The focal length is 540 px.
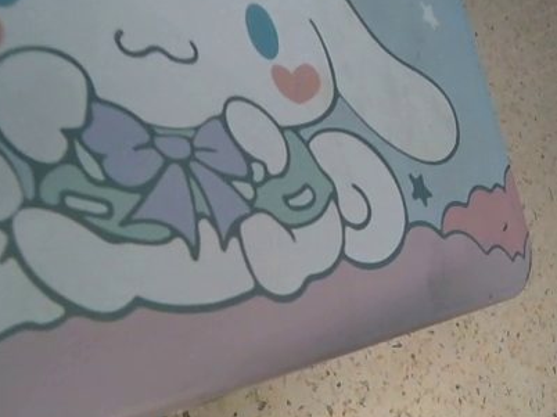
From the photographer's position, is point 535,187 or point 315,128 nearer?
point 315,128

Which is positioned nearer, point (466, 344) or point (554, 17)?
point (466, 344)

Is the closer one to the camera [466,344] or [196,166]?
[196,166]

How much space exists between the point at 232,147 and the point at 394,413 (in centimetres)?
14.5

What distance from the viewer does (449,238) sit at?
3.62 inches

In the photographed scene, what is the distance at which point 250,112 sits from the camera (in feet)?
0.231

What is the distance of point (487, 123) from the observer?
0.375 feet

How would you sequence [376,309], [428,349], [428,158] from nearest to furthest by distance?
[376,309] < [428,158] < [428,349]

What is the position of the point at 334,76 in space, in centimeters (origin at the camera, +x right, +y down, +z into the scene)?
(0.9, -2.0, 8.4)

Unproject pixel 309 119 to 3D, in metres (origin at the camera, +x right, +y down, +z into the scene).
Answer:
(0.004, -0.012, 0.078)

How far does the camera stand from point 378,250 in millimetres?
79

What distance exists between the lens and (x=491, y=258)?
0.100 m

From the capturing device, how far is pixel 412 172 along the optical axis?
0.090 m

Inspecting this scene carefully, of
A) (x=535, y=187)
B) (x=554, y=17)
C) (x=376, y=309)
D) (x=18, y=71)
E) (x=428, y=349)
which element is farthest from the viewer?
(x=554, y=17)

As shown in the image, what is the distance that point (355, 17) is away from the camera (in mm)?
93

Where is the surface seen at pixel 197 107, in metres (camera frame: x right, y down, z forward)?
(-0.010, -0.012, 0.065)

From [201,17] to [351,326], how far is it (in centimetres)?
4.4

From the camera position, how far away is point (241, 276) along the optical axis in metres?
0.062

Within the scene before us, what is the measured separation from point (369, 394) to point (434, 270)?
0.103m

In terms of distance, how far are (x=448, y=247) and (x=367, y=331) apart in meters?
0.027

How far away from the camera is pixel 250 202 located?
66 millimetres
